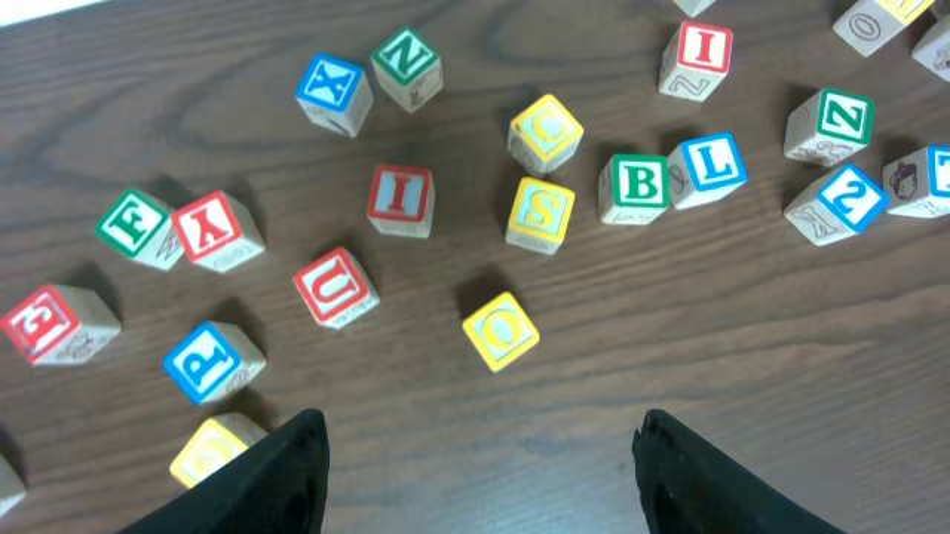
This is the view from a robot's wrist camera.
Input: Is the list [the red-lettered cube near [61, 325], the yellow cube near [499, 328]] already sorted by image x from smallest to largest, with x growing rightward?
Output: yes
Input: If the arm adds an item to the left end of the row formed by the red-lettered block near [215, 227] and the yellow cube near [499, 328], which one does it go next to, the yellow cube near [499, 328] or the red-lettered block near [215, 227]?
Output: the red-lettered block
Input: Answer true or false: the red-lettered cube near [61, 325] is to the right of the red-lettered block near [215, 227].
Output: false
